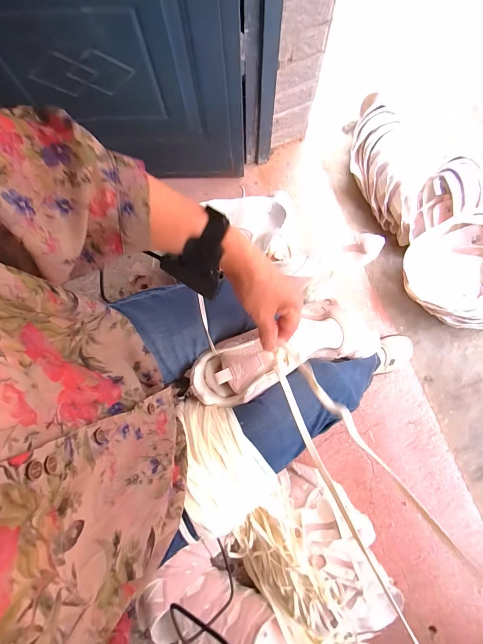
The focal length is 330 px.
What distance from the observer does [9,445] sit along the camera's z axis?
0.189 metres

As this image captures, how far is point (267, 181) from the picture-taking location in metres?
0.995

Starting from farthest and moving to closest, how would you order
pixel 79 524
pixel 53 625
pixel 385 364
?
pixel 385 364 → pixel 79 524 → pixel 53 625

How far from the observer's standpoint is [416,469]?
0.837 meters

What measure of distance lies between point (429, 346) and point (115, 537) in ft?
3.009

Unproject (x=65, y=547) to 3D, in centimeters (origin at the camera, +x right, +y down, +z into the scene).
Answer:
(-10.4, 13.4, 19.3)

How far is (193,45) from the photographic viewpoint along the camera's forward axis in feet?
1.993

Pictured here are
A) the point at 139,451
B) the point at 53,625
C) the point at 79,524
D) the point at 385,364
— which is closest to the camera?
the point at 53,625

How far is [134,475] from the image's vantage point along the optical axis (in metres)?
0.290

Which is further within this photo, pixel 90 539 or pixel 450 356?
pixel 450 356

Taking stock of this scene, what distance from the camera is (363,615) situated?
0.752m

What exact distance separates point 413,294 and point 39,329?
816 millimetres

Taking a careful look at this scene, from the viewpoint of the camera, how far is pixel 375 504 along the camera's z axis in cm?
82.7

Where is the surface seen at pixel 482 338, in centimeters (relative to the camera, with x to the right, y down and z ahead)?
(68.7, 4.8, 92.6)

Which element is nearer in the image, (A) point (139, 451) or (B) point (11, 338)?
(B) point (11, 338)

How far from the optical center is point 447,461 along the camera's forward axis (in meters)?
0.848

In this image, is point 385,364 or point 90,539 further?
point 385,364

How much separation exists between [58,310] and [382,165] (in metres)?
0.881

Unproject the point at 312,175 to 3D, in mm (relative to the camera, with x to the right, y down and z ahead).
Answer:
(219, -451, 999)

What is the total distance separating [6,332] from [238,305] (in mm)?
274

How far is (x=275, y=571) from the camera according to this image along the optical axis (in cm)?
68.6

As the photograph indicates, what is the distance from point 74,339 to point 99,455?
0.105 metres

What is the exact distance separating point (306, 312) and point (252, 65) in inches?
22.03
